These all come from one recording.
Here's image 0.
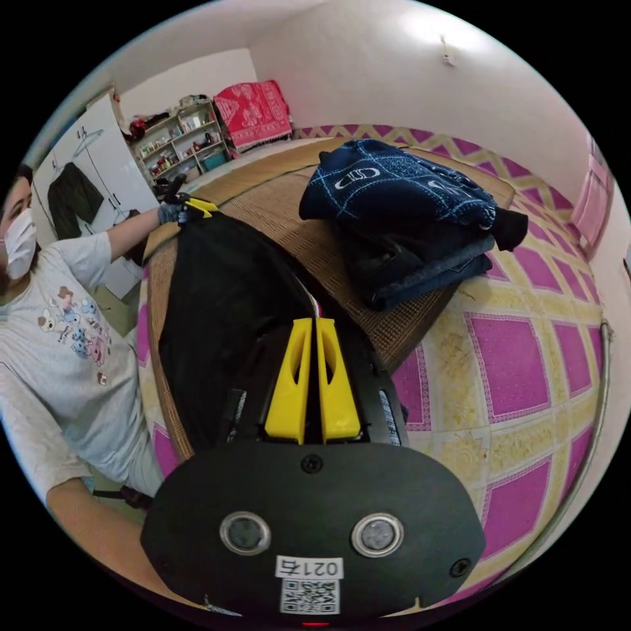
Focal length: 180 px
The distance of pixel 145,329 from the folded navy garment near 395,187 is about 24 in.
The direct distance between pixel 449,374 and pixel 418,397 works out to 2 in.
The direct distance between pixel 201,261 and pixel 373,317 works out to 17 in.
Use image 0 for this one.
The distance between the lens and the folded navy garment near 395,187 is 8 in.
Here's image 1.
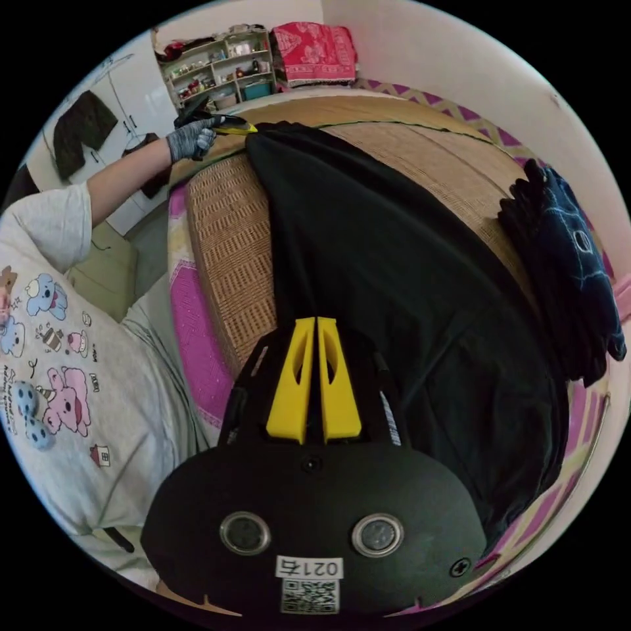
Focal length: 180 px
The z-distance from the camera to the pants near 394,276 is 7 in.
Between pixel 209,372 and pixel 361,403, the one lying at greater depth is pixel 209,372.
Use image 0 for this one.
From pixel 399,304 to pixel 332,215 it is 7 in.
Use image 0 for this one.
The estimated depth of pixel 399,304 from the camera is 11 in.
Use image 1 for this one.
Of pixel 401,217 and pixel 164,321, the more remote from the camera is pixel 164,321.
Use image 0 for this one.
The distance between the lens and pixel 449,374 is 8 in.
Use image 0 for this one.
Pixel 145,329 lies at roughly 15 in from the camera.
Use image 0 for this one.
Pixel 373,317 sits 11 in from the camera.
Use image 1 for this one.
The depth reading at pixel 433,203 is 8 in.
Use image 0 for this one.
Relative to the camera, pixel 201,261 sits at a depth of 17 in.
